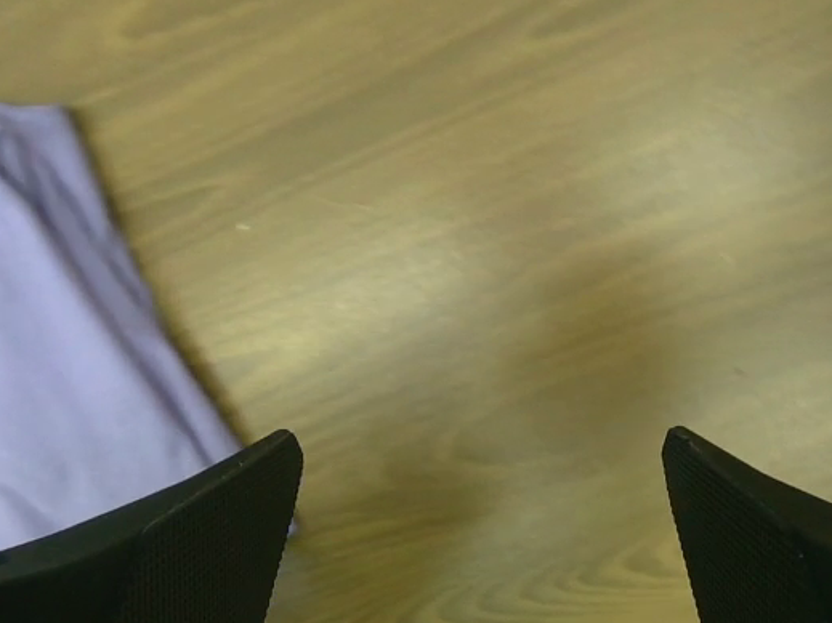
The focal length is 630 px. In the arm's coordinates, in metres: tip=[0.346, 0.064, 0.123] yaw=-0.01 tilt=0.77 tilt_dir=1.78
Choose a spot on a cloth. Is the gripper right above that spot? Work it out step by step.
Cloth: pixel (101, 422)
Spot straight below the gripper: (542, 377)
Gap right in the image ~ -0.186 m
Gap up in the image ~ -0.019 m
Image right, in the arm's axes = (cos(yaw), sin(yaw)) = (cos(-0.01), sin(-0.01)) = (1.000, -0.010)
Image up, in the arm's axes = (-sin(yaw), cos(yaw)) = (0.010, 1.000)
Move = gap right * image right + gap up * image up = -0.186 * (1.000, -0.010) + (-0.019) * (0.010, 1.000) = (-0.186, -0.017) m
Target = tip + move = (0.346, 0.064) + (-0.186, -0.017) = (0.160, 0.047) m
Length of the move = sqrt((-0.186)**2 + (-0.017)**2) = 0.187 m
Lined up (within 0.02 m)? 0.187 >= 0.02, so no
